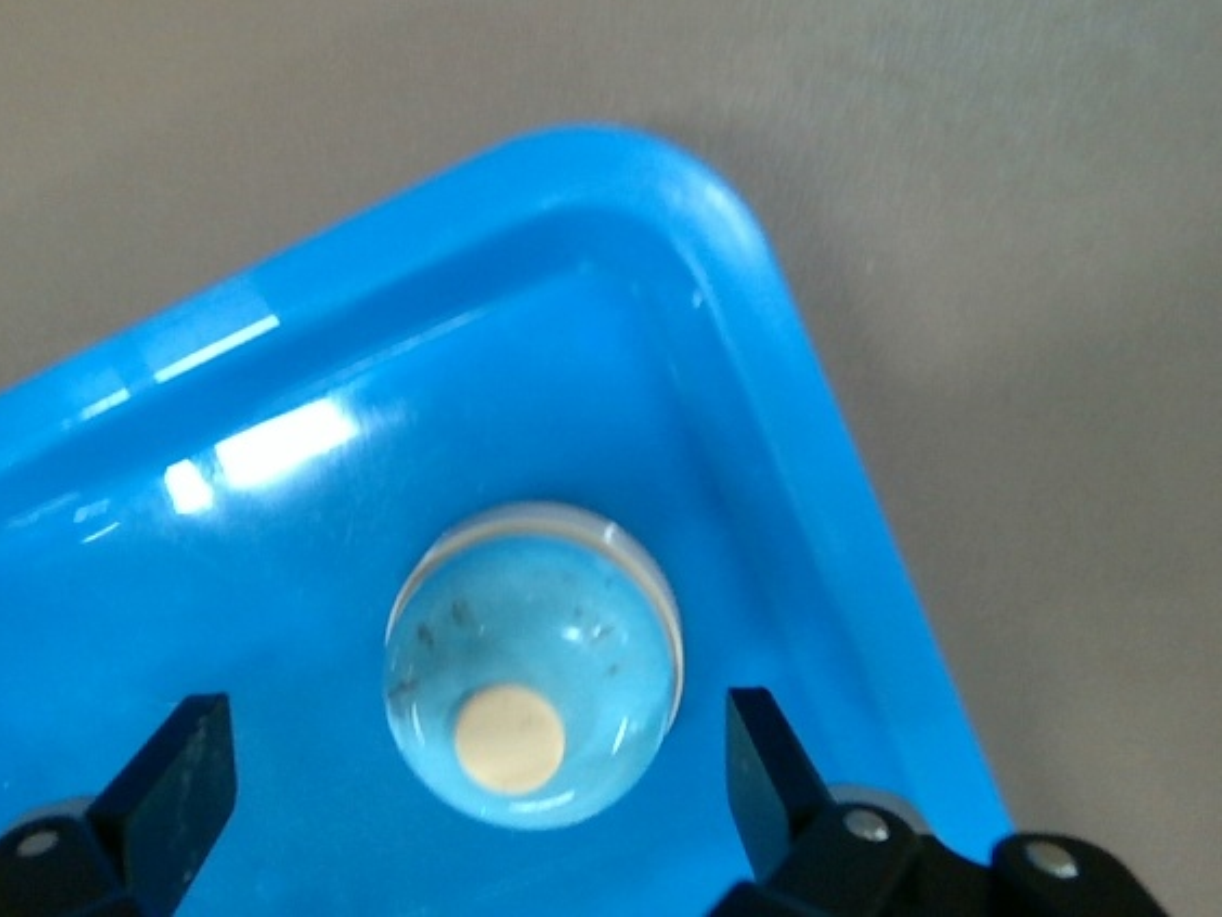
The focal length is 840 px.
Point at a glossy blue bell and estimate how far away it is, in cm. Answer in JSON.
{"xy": [531, 666], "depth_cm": 15.3}
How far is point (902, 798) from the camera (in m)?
0.158
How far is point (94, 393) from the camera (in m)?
0.164
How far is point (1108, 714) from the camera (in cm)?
17.9
